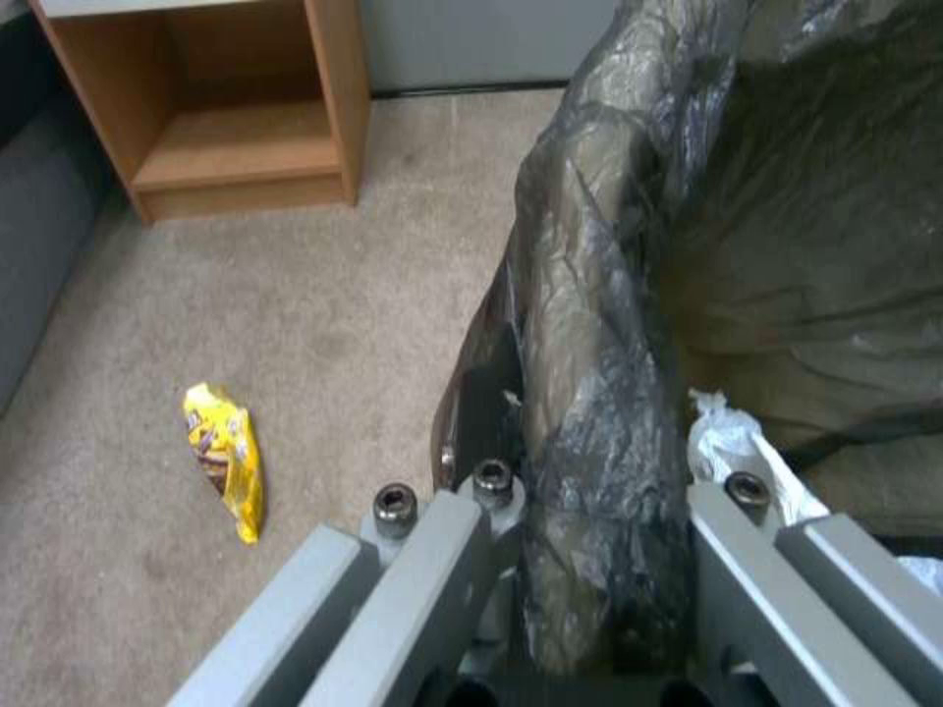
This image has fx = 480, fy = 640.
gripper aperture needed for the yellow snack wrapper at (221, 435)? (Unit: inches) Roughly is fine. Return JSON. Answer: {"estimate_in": 3}
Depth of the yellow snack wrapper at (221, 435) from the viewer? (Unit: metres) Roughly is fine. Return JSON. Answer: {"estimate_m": 0.62}
